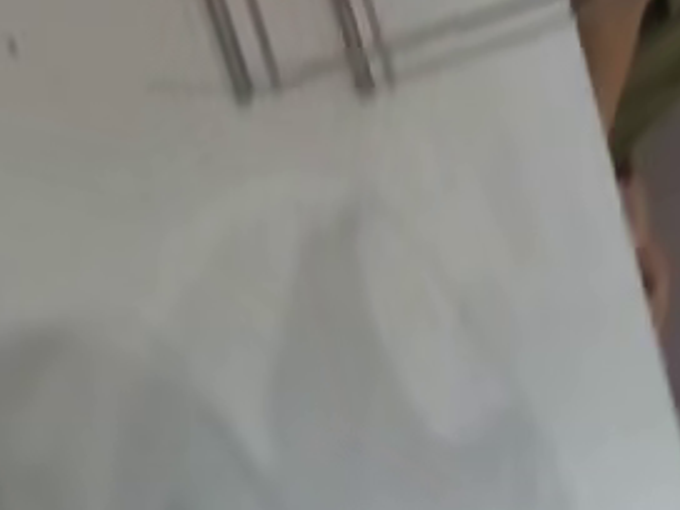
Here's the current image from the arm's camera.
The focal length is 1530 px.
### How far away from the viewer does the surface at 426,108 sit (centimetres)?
It's roughly 54.8 cm from the lens.

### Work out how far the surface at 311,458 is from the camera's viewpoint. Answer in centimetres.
The surface at 311,458 sits about 41.5 cm away.

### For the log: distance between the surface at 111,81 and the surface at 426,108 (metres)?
Around 0.197 m.

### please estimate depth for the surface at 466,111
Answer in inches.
That's 23.0 in.

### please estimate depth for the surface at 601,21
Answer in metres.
The depth is 1.023 m.

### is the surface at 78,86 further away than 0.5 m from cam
no

